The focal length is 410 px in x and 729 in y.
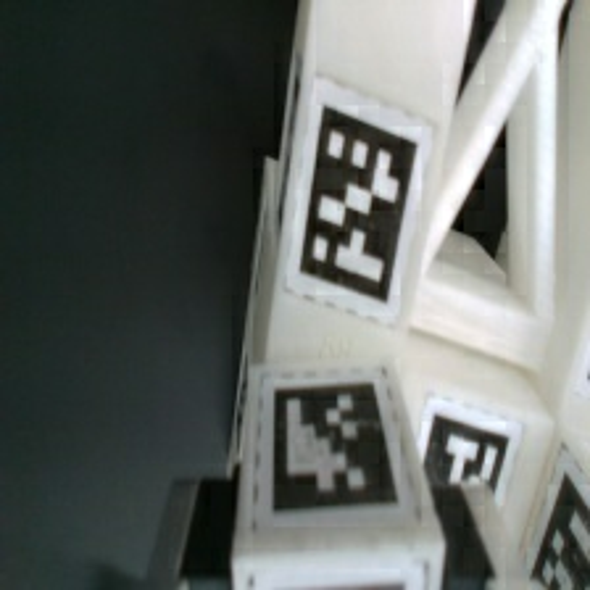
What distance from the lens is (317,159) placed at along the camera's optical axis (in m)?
0.080

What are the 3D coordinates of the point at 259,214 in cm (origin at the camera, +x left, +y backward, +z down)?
(1.8, -18.4, -1.9)

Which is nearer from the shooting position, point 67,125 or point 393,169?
point 393,169

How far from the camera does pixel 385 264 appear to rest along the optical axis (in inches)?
3.36

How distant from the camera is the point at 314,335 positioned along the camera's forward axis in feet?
0.287

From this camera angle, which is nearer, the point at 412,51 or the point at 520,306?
the point at 412,51

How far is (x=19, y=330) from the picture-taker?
0.617ft

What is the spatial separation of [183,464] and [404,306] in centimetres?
15.2

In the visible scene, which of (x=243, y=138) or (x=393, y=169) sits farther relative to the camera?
(x=243, y=138)

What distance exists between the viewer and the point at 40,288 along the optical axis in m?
0.185

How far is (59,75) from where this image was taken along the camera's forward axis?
0.168 meters

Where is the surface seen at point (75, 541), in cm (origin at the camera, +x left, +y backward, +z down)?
(11.4, -21.2, 7.2)

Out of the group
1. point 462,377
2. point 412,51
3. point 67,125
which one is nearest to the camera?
point 412,51

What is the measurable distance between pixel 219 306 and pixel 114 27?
0.078 meters

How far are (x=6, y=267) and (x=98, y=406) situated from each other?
0.170 feet

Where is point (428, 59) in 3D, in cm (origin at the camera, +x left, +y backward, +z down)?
(-2.4, -7.8, -2.4)

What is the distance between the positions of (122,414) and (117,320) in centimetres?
2.8

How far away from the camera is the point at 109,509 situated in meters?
0.210

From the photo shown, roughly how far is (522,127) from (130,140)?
0.146 m

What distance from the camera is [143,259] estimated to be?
18.5 centimetres

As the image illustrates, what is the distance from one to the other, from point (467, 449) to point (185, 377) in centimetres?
13.4

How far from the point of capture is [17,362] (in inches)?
7.52

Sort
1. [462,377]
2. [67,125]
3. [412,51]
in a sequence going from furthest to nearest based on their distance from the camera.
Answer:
[67,125], [462,377], [412,51]
